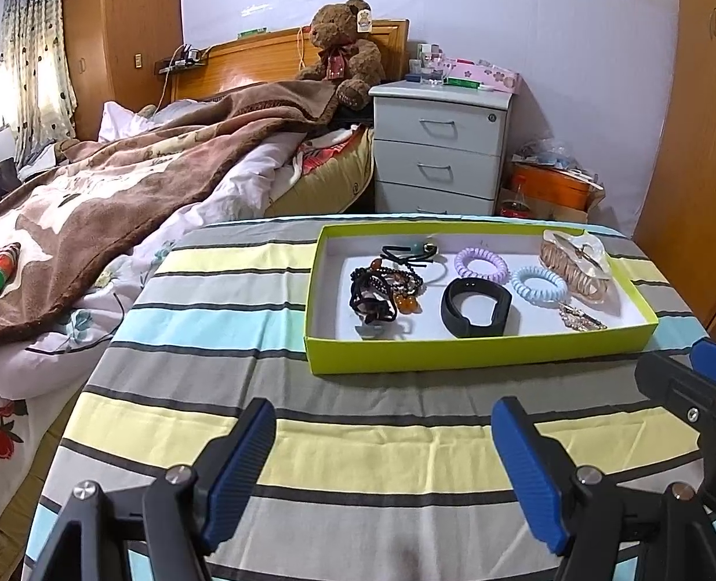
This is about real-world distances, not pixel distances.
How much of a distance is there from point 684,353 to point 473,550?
27.0cm

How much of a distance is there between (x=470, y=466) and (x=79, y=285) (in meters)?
0.562

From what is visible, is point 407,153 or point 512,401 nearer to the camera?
point 512,401

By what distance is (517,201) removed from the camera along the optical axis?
1.078 meters

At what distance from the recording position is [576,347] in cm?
22.0

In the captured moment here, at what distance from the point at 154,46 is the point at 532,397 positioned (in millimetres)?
2407

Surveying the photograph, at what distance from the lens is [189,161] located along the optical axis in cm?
84.6

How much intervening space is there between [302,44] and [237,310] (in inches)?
60.60

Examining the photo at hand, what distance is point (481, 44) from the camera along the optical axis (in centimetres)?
108.0

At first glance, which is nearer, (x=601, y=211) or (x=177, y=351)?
(x=177, y=351)

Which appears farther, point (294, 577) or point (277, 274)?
point (277, 274)

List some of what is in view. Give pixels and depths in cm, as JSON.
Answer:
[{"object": "green tray", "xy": [475, 356], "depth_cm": 22.4}, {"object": "striped cloth", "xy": [388, 466], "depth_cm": 18.3}]

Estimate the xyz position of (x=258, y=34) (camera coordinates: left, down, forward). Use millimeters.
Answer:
(523, -1290, 1405)

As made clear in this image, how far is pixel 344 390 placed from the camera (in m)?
0.228

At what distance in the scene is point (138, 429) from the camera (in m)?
0.201

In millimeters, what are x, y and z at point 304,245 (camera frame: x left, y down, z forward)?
(56, -48, 372)

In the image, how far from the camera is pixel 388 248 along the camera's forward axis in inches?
13.16

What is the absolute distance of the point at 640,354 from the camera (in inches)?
9.00
